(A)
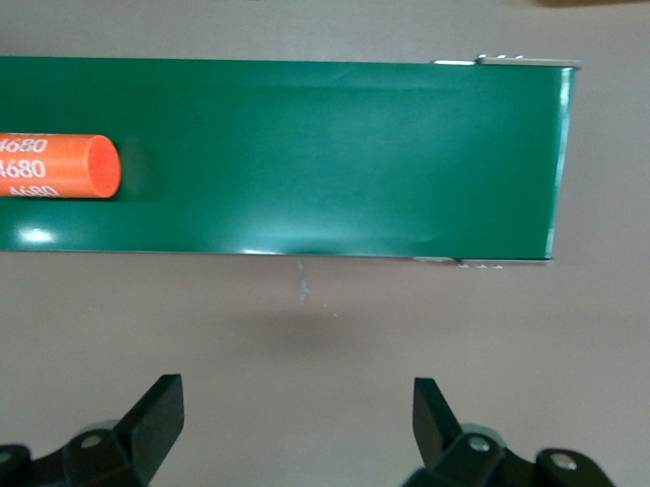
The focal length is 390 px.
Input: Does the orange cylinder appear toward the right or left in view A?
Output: left
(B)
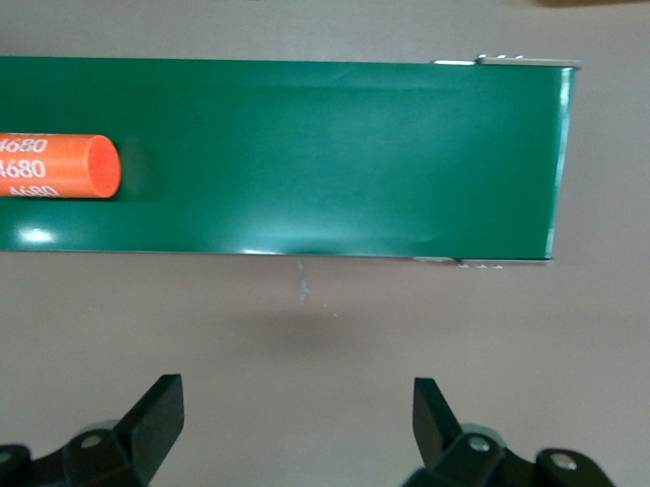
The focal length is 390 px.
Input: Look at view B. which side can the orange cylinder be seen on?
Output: left
